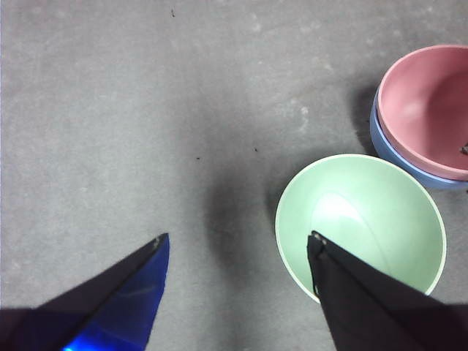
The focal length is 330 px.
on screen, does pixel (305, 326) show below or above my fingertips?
below
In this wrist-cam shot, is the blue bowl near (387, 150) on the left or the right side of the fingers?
right
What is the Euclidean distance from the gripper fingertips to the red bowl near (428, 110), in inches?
approximately 14.7 inches
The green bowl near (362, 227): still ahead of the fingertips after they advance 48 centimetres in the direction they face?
nope
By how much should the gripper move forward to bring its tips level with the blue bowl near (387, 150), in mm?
approximately 216 millimetres
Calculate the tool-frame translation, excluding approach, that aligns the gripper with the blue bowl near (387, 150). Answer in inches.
right 6.0 inches, down 0.9 inches
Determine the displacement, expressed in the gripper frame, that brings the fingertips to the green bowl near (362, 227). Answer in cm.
right 13.4 centimetres, down 10.8 centimetres, forward 20.6 centimetres
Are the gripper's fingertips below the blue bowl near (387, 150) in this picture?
yep
